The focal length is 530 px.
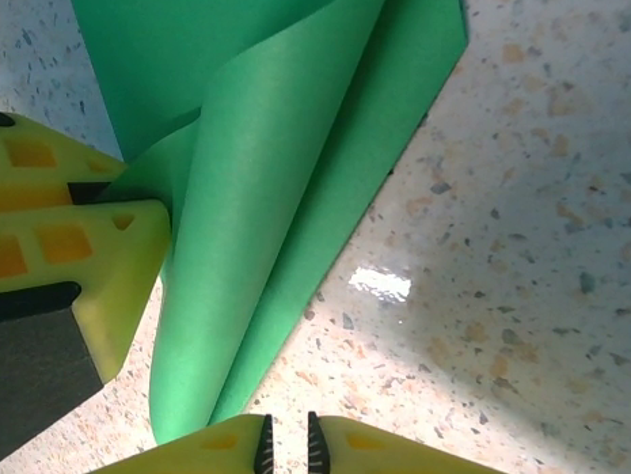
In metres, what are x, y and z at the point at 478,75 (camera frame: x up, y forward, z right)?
(0.024, 0.081, 0.024)

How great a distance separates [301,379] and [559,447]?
0.06m

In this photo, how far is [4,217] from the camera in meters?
0.10

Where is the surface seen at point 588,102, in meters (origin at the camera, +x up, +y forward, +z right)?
(0.018, 0.074, 0.037)

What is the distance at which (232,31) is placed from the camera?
0.10 metres

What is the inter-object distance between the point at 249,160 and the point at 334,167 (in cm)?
1.8

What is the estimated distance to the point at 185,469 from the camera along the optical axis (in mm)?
69

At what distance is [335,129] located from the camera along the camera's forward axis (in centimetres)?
9.4

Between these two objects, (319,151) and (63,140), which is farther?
(63,140)

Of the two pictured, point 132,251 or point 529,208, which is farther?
point 132,251

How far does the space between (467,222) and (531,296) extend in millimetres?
16

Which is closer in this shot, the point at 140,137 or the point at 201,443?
the point at 201,443

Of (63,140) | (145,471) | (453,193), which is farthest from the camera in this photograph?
(63,140)

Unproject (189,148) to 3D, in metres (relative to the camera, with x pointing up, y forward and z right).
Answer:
(0.018, 0.110, -0.026)

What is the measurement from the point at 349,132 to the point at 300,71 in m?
0.02

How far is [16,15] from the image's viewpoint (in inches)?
5.83

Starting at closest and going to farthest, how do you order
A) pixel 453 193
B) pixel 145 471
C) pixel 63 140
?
pixel 145 471
pixel 453 193
pixel 63 140

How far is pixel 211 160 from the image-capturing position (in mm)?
90

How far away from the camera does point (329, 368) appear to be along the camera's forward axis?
119 millimetres

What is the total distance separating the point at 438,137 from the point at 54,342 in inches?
3.05

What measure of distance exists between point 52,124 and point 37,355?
8.7 centimetres

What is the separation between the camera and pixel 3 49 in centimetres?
15.8

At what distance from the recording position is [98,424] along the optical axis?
20.1cm
